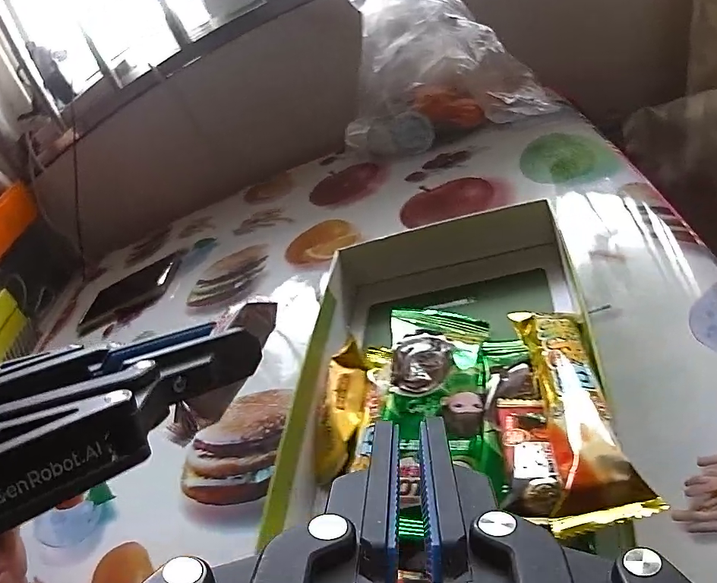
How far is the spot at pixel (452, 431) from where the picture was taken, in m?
0.200 meters from the camera.

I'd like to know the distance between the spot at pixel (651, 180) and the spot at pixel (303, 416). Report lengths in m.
They're about 0.522 meters apart.

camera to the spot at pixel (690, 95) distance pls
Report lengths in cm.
45.4 centimeters, roughly.

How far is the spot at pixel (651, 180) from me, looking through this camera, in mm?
499 millimeters or so.

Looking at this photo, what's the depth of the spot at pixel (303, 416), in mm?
It's about 234 millimeters away.

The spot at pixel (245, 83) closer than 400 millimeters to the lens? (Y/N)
N

